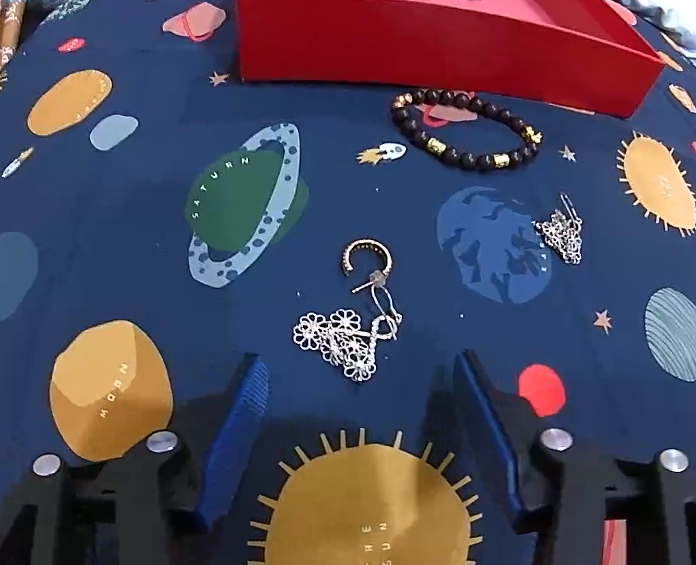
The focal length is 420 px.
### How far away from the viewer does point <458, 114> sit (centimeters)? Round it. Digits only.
19

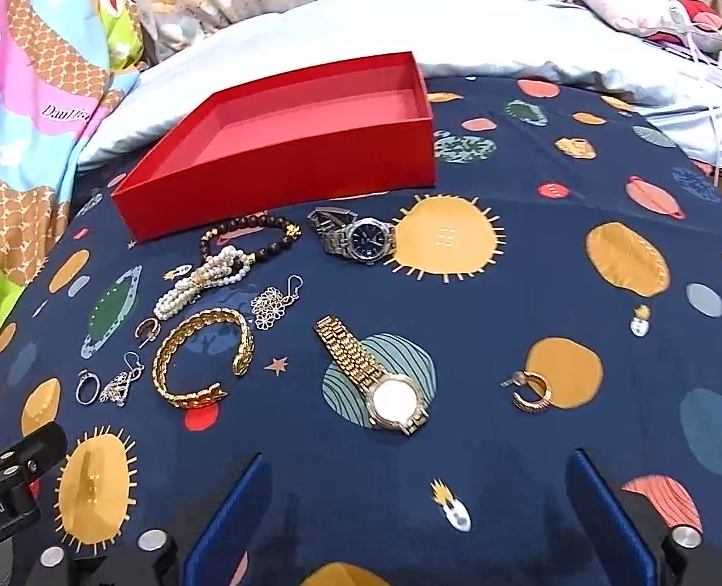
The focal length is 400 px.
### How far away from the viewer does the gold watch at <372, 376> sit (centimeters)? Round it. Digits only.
17

